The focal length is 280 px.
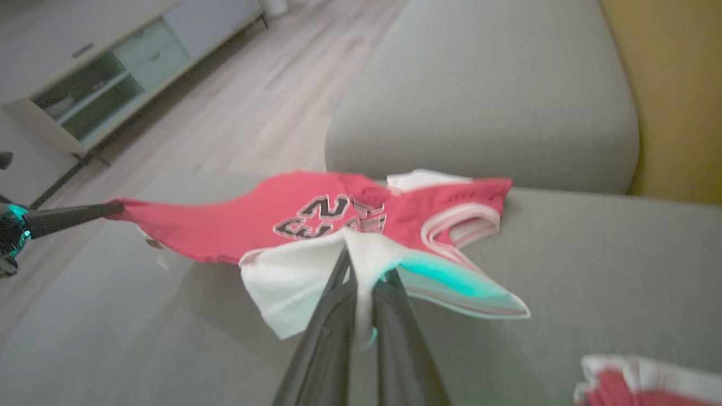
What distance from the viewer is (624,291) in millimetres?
233

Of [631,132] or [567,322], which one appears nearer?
[567,322]

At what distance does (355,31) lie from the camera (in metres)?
1.916

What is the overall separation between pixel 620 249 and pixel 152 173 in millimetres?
1832

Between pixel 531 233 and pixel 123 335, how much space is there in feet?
1.672

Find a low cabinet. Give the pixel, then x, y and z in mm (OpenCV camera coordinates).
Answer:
(112, 67), at (-1584, -1005, 1693)

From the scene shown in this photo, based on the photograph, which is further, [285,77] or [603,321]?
[285,77]

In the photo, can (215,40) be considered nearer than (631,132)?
No

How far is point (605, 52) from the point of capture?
1.606 ft

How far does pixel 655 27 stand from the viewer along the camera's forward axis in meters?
0.412

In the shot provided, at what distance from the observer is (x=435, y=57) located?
0.598m

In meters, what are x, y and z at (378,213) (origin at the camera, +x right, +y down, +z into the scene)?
(0.021, -0.013, 0.327)

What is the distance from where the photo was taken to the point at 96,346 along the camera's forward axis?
35.5 cm

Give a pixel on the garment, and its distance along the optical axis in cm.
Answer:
(236, 225), 35.1 cm

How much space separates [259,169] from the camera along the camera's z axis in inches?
46.43

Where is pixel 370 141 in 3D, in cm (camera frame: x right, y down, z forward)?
(1.8, -16.6, 54.9)

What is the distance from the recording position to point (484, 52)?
55.7 cm

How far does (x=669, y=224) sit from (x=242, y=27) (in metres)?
3.063

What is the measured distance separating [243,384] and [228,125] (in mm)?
1590
